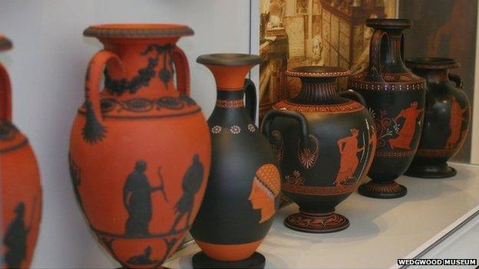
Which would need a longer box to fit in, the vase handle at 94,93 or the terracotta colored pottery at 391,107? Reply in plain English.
The terracotta colored pottery is larger.
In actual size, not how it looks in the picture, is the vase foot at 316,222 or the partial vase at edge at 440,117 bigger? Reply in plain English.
my pick is the partial vase at edge
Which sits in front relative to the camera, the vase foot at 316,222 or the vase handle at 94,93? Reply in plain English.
Closer: the vase handle
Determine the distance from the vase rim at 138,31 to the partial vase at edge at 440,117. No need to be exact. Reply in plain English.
Around 1.0 m.
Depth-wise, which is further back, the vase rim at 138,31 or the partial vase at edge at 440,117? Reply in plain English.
The partial vase at edge is more distant.
